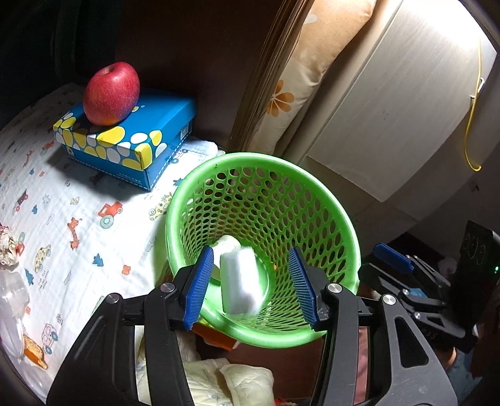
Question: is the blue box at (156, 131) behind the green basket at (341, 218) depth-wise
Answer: no

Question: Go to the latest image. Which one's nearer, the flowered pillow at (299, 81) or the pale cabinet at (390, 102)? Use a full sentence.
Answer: Of the two, the flowered pillow at (299, 81) and the pale cabinet at (390, 102), the one nearest the camera is the pale cabinet.

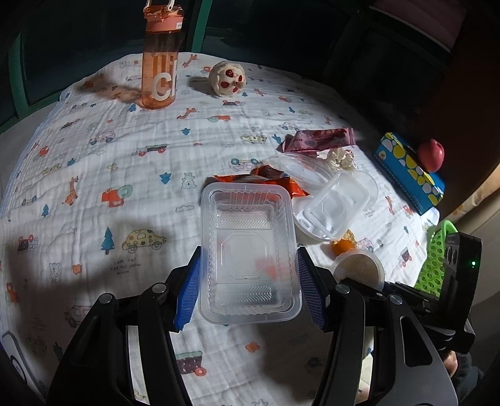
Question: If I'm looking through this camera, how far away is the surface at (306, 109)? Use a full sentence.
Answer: Looking through the camera, the surface at (306, 109) is about 47.9cm away.

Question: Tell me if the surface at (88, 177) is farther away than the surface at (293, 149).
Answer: no

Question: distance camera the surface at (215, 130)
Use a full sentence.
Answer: Seen from the camera, the surface at (215, 130) lies at a depth of 31.5cm.

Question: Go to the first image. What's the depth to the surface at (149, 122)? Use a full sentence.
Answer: The image puts the surface at (149, 122) at a depth of 21.5cm.

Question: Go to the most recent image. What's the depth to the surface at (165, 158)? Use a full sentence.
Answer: The range from the camera to the surface at (165, 158) is 25.2cm.

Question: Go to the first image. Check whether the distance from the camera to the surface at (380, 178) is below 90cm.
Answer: yes

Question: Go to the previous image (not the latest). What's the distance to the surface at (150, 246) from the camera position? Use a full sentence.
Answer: Looking through the camera, the surface at (150, 246) is about 20.7cm away.

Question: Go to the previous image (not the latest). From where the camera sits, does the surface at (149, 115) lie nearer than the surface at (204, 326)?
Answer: yes

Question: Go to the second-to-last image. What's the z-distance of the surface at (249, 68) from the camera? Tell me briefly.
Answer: The surface at (249, 68) lies at roughly 23.5cm from the camera.

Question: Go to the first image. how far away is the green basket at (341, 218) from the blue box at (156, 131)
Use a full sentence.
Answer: Going straight from the blue box at (156, 131) to the green basket at (341, 218) covers 29.7cm.

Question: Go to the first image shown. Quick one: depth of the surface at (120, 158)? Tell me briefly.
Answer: The depth of the surface at (120, 158) is 19.4cm.

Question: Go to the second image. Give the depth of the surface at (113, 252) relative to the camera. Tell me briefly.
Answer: The depth of the surface at (113, 252) is 16.1cm.

